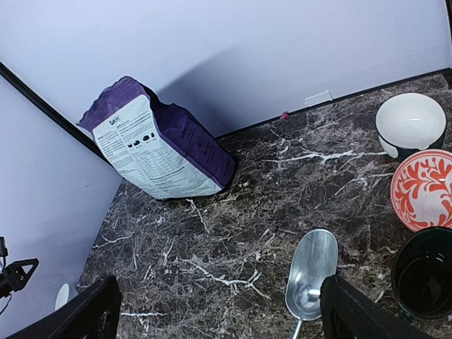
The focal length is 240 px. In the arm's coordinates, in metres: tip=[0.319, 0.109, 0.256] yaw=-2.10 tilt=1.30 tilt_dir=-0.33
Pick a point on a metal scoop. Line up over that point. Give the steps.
Metal scoop: at (314, 261)
Spot straight below the gripper: (337, 325)
Error right in the picture ≈ -0.003 m
Error up in the picture ≈ 0.080 m
Picture right, in the arm's axes = (cos(yaw), sin(yaw)) = (cos(-2.10), sin(-2.10)) = (-0.505, -0.863)
Picture up, in the arm's axes = (-sin(yaw), cos(yaw)) = (0.863, -0.505)
Move = error right * picture right + error up * picture up = -0.003 * (-0.505, -0.863) + 0.080 * (0.863, -0.505) = (0.071, -0.038) m
New position = tip + move = (0.319, 0.109) + (0.071, -0.038) = (0.390, 0.071) m
Distance to move = sqrt(0.071^2 + (-0.038)^2) = 0.081 m
Already lined up (within 0.02 m)? 0.081 >= 0.02, so no
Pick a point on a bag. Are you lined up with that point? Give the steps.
Bag: at (152, 141)
Spot straight below the gripper: (337, 325)
Error right in the picture ≈ -0.196 m
Error up in the picture ≈ 0.316 m
Picture right, in the arm's axes = (cos(yaw), sin(yaw)) = (cos(-2.10), sin(-2.10)) = (-0.505, -0.863)
Picture up, in the arm's axes = (-sin(yaw), cos(yaw)) = (0.863, -0.505)
Move = error right * picture right + error up * picture up = -0.196 * (-0.505, -0.863) + 0.316 * (0.863, -0.505) = (0.372, 0.010) m
New position = tip + move = (0.319, 0.109) + (0.372, 0.010) = (0.691, 0.119) m
Distance to move = sqrt(0.372^2 + 0.010^2) = 0.372 m
Lined up (within 0.02 m)? 0.372 >= 0.02, so no
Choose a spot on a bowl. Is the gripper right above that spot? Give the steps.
Bowl: at (410, 121)
Spot straight below the gripper: (337, 325)
Error right in the picture ≈ 0.198 m
Error up in the picture ≈ 0.205 m
Picture right, in the arm's axes = (cos(yaw), sin(yaw)) = (cos(-2.10), sin(-2.10)) = (-0.505, -0.863)
Picture up, in the arm's axes = (-sin(yaw), cos(yaw)) = (0.863, -0.505)
Move = error right * picture right + error up * picture up = 0.198 * (-0.505, -0.863) + 0.205 * (0.863, -0.505) = (0.077, -0.274) m
New position = tip + move = (0.319, 0.109) + (0.077, -0.274) = (0.396, -0.165) m
Distance to move = sqrt(0.077^2 + (-0.274)^2) = 0.285 m
Lined up (within 0.02 m)? 0.285 >= 0.02, so no
